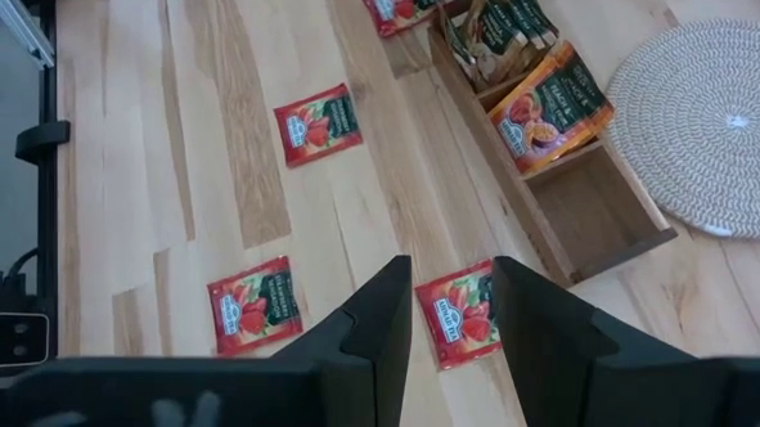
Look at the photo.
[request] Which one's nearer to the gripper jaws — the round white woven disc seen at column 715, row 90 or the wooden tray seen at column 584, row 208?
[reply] the wooden tray
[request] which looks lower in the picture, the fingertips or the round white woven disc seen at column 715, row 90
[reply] the fingertips
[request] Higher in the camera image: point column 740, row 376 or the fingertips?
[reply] the fingertips
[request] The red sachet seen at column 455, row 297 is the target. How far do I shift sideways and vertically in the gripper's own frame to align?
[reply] right: 2.3 cm and down: 13.2 cm
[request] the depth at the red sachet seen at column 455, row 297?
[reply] approximately 32.7 cm
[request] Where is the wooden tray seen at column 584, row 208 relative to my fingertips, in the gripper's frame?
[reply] right: 12.6 cm, down: 6.8 cm and forward: 21.1 cm
